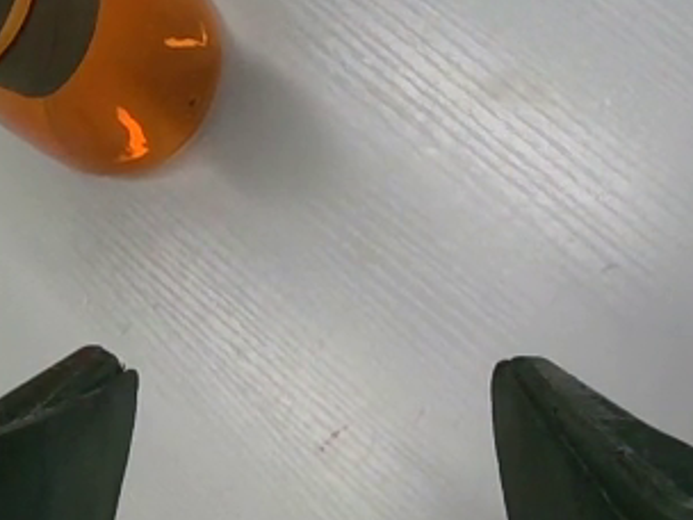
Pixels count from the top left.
1. Estimate how far from the lens the orange carafe at pixel (108, 60) is. Measure in cm.
29.0 cm
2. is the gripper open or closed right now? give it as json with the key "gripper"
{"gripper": "open"}
3. the spot at pixel (5, 249) or the spot at pixel (607, 108) nearer to camera
the spot at pixel (607, 108)
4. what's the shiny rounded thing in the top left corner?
an orange container, maybe a bottle or jar
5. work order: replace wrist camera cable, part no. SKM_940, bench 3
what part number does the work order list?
SKM_940
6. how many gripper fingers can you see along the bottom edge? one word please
two
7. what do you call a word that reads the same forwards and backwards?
a palindrome
8. Who's closer to the camera, the spot at pixel (580, 486) or the spot at pixel (308, 151)?
the spot at pixel (580, 486)
